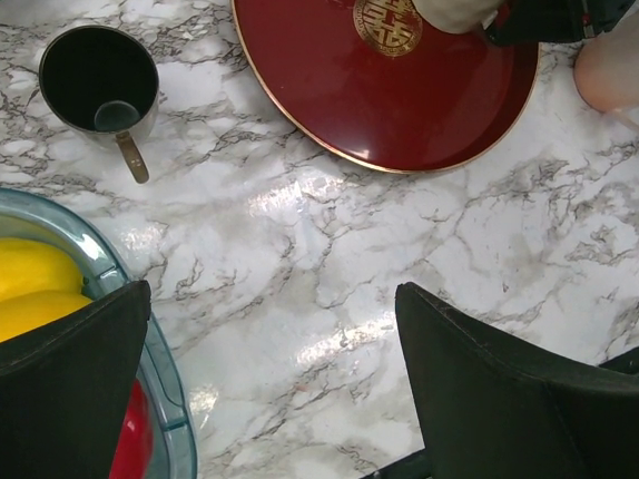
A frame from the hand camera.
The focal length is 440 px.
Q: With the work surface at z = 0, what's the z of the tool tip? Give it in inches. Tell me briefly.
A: I'd estimate 8.2 inches.
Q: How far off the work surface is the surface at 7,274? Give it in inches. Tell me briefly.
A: Its height is 2.3 inches.
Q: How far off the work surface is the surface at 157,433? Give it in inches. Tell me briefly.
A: Its height is 3.1 inches.
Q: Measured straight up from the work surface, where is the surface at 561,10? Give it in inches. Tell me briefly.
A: It's 3.7 inches up.
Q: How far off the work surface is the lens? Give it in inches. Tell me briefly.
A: The camera is at 14.0 inches.
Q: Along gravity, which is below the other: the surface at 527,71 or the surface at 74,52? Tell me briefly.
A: The surface at 527,71 is lower.
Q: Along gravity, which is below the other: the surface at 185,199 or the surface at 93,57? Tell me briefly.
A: It's the surface at 185,199.
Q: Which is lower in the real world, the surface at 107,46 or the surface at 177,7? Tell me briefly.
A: The surface at 177,7 is lower.
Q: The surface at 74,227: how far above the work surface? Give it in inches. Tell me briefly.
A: It's 3.2 inches up.
